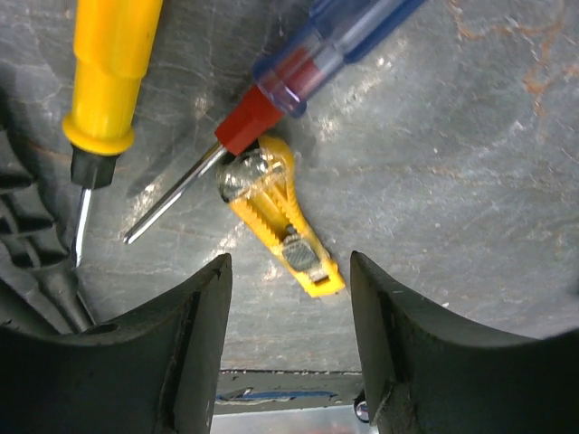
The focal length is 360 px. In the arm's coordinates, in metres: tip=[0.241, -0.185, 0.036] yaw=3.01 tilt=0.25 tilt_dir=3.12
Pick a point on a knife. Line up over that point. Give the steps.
Knife: at (285, 231)
Spot straight below the gripper: (278, 225)
Offset right in the image ≈ 0.003 m
Offset up in the image ≈ -0.005 m
Image right, in the arm's axes = (cos(yaw), sin(yaw)) = (cos(3.01), sin(3.01)) = (-0.991, 0.131)
Image up, in the arm's axes = (-sin(yaw), cos(yaw)) = (-0.131, -0.991)
Move = offset right * image right + offset up * image up = 0.003 * (-0.991, 0.131) + (-0.005) * (-0.131, -0.991) = (-0.002, 0.005) m
Goal = tip + move = (0.241, -0.185) + (-0.002, 0.005) = (0.239, -0.180) m
Length of the move = sqrt((-0.002)^2 + 0.005^2) = 0.005 m
Already lined up (within 0.02 m)? 0.005 < 0.02, so yes
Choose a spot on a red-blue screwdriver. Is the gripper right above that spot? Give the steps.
Red-blue screwdriver: at (298, 77)
Spot straight below the gripper: (278, 225)
Offset right in the image ≈ 0.006 m
Offset up in the image ≈ 0.076 m
Image right, in the arm's axes = (cos(yaw), sin(yaw)) = (cos(3.01), sin(3.01)) = (-0.991, 0.131)
Image up, in the arm's axes = (-sin(yaw), cos(yaw)) = (-0.131, -0.991)
Move = offset right * image right + offset up * image up = 0.006 * (-0.991, 0.131) + 0.076 * (-0.131, -0.991) = (-0.016, -0.075) m
Goal = tip + move = (0.241, -0.185) + (-0.016, -0.075) = (0.225, -0.260) m
Length of the move = sqrt((-0.016)^2 + (-0.075)^2) = 0.077 m
Lined up (within 0.02 m)? 0.077 >= 0.02, so no
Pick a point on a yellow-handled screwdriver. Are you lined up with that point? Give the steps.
Yellow-handled screwdriver: at (113, 72)
Spot straight below the gripper: (278, 225)
Offset right in the image ≈ -0.042 m
Offset up in the image ≈ 0.083 m
Image right, in the arm's axes = (cos(yaw), sin(yaw)) = (cos(3.01), sin(3.01)) = (-0.991, 0.131)
Image up, in the arm's axes = (-sin(yaw), cos(yaw)) = (-0.131, -0.991)
Move = offset right * image right + offset up * image up = -0.042 * (-0.991, 0.131) + 0.083 * (-0.131, -0.991) = (0.031, -0.088) m
Goal = tip + move = (0.241, -0.185) + (0.031, -0.088) = (0.272, -0.273) m
Length of the move = sqrt(0.031^2 + (-0.088)^2) = 0.093 m
Lined up (within 0.02 m)? 0.093 >= 0.02, so no
